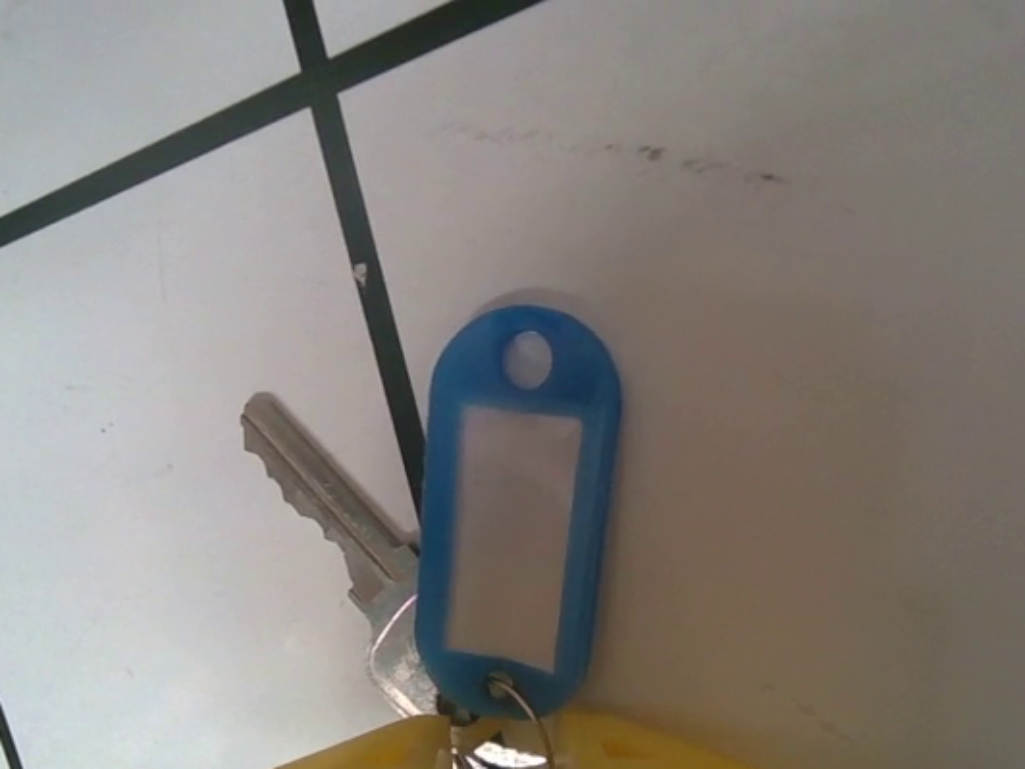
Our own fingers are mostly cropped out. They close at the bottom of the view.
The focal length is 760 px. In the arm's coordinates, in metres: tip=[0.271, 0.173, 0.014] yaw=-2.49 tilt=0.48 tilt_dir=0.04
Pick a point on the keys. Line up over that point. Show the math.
Keys: at (517, 511)
Going straight down, the gripper lands at: (512, 739)
Gap right in the image ≈ 0.001 m
Gap up in the image ≈ 0.029 m
Image right, in the arm's axes = (cos(yaw), sin(yaw)) = (cos(-2.49), sin(-2.49)) = (-0.795, -0.606)
Image up, in the arm's axes = (-sin(yaw), cos(yaw)) = (0.606, -0.795)
Move = gap right * image right + gap up * image up = 0.001 * (-0.795, -0.606) + 0.029 * (0.606, -0.795) = (0.017, -0.024) m
Target = tip + move = (0.271, 0.173) + (0.017, -0.024) = (0.288, 0.149) m
Distance to move = sqrt(0.017^2 + (-0.024)^2) = 0.029 m
Already lined up (within 0.02 m)? 0.029 >= 0.02, so no
